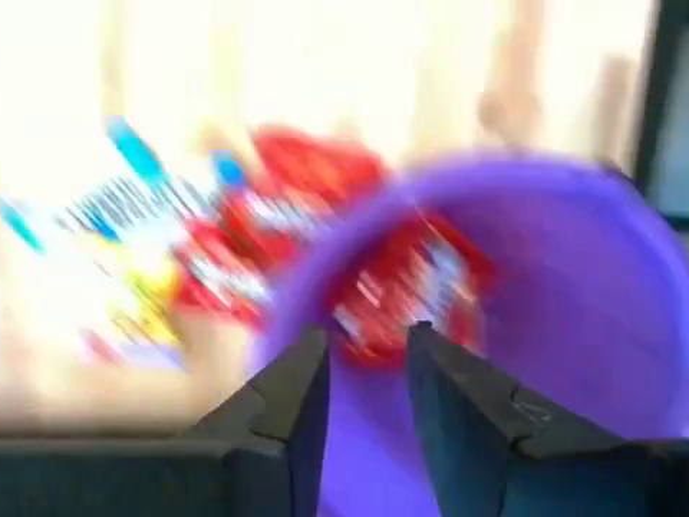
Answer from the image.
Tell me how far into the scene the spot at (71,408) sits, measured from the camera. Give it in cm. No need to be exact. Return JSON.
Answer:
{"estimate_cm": 29}
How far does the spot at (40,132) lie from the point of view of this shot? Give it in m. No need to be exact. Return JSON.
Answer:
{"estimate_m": 0.25}
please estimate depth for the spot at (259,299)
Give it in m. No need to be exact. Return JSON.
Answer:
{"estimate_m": 0.27}
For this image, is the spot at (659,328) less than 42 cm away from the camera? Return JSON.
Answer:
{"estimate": true}
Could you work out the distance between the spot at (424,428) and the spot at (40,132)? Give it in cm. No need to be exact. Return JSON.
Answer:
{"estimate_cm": 27}
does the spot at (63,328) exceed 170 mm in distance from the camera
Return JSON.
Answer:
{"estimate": true}
